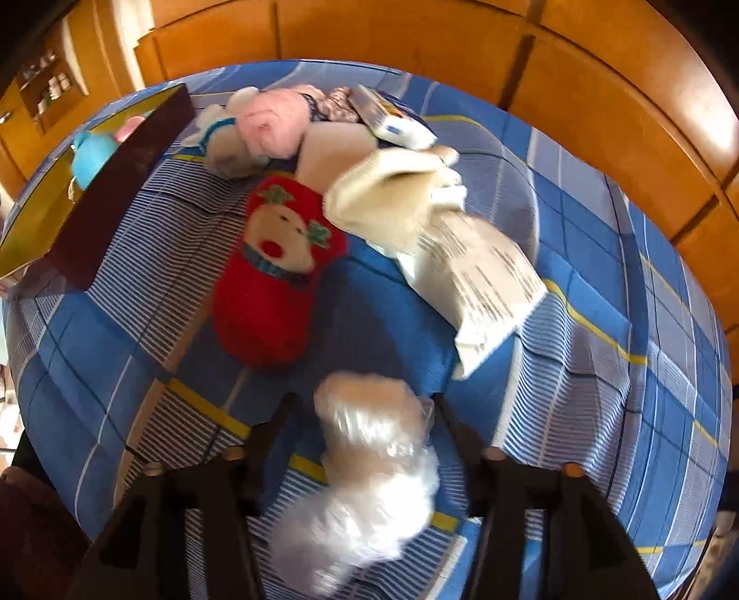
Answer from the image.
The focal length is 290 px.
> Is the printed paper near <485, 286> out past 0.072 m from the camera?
yep
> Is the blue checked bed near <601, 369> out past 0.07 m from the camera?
yep
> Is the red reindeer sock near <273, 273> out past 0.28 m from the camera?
nope
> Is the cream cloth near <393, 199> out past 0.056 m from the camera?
yep
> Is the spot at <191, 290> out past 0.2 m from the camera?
nope
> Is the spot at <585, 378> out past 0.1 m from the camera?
yep
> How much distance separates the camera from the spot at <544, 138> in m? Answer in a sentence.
The z-distance from the camera to the spot at <544, 138> is 0.238 m.
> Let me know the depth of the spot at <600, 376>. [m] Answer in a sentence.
The camera sees the spot at <600, 376> at a depth of 0.139 m.
